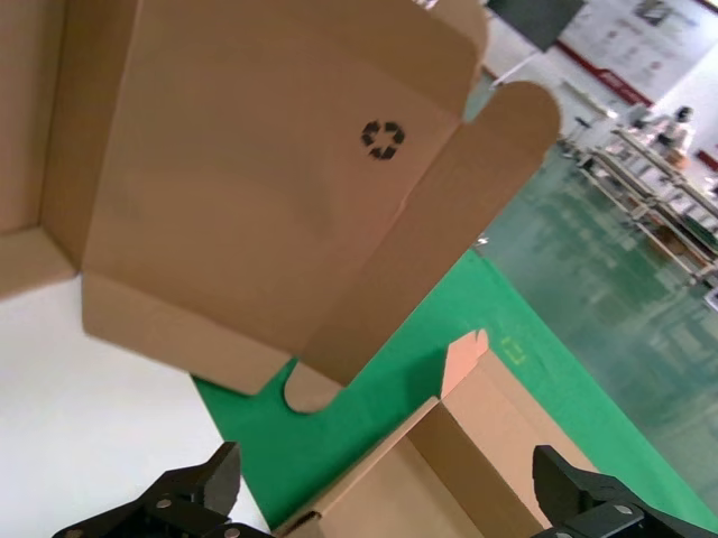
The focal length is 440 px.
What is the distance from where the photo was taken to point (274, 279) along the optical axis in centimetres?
30.3

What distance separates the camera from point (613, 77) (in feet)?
16.99

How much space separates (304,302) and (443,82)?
0.17 m

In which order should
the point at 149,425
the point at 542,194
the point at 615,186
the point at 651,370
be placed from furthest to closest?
the point at 615,186 → the point at 542,194 → the point at 651,370 → the point at 149,425

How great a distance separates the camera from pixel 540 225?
372.8 cm

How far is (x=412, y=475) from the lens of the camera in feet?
1.21

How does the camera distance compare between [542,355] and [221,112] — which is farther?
[542,355]

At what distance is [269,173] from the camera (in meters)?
0.25

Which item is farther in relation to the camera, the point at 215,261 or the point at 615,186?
the point at 615,186

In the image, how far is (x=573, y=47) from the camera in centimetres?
537.4

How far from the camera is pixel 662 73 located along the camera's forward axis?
16.088ft

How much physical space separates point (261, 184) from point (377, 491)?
0.25m

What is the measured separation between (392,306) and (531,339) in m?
0.46

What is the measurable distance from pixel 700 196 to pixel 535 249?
2.54 m

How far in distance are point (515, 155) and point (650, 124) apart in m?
5.83

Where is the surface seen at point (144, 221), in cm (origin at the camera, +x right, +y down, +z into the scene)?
(-13.9, -3.2, 28.1)

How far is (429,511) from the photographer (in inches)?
13.89

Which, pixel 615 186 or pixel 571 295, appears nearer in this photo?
pixel 571 295

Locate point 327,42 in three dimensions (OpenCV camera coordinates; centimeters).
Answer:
(-1.6, -10.6, 20.1)

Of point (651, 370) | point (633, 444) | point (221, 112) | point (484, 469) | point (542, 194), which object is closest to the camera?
point (221, 112)

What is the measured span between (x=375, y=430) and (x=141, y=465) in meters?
0.19

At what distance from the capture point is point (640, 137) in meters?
4.92

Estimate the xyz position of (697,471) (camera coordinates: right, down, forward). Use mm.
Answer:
(1857, 1105, 2404)
